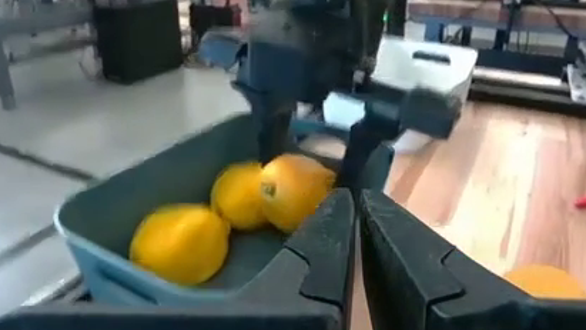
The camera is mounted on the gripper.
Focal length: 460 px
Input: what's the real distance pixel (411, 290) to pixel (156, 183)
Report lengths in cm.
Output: About 28.4 centimetres, straight-line.
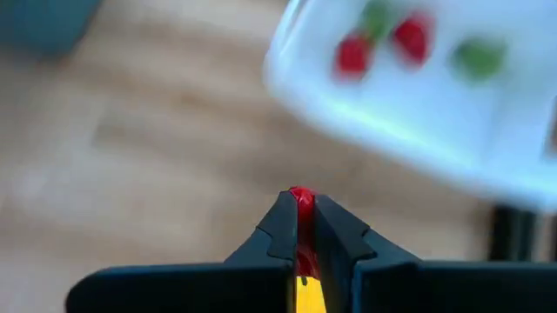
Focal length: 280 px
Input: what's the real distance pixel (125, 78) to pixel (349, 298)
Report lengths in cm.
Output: About 23.7 centimetres, straight-line.
